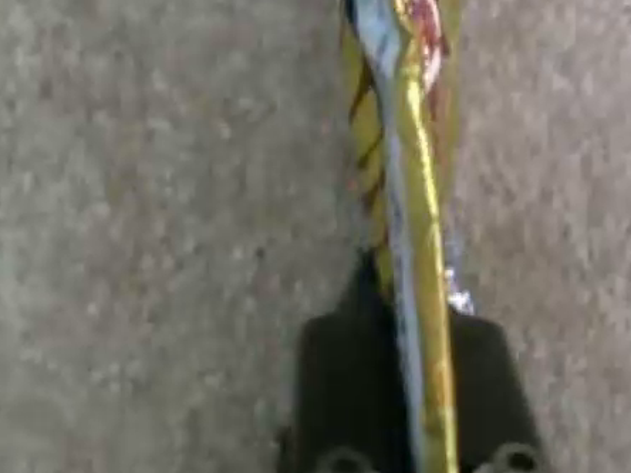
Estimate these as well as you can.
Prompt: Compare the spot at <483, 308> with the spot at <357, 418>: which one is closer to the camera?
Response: The spot at <357, 418>

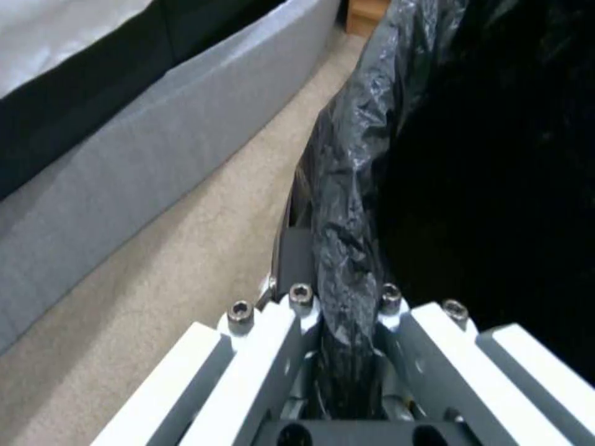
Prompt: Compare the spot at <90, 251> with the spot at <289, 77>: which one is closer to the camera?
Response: The spot at <90, 251>

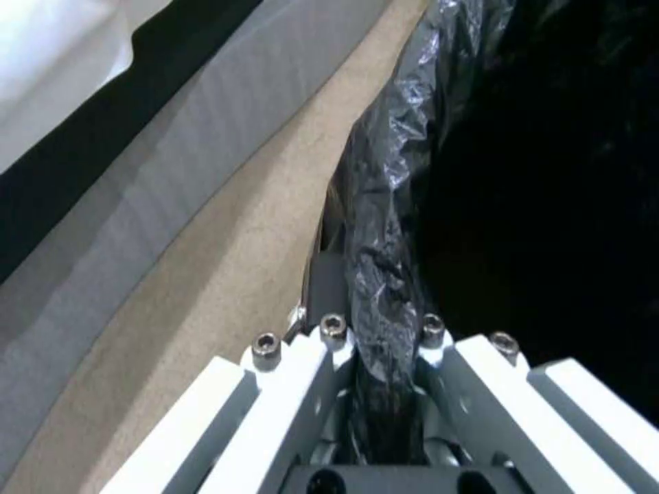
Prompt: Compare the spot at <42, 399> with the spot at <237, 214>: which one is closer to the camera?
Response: The spot at <42, 399>

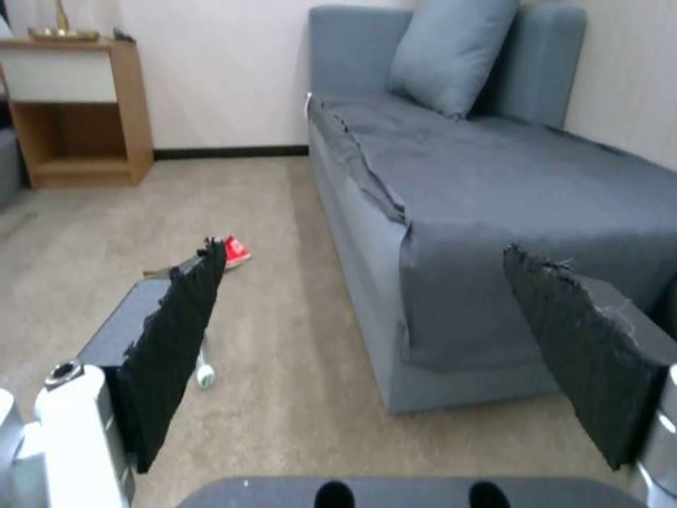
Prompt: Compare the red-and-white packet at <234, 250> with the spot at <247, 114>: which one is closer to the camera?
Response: The red-and-white packet at <234, 250>

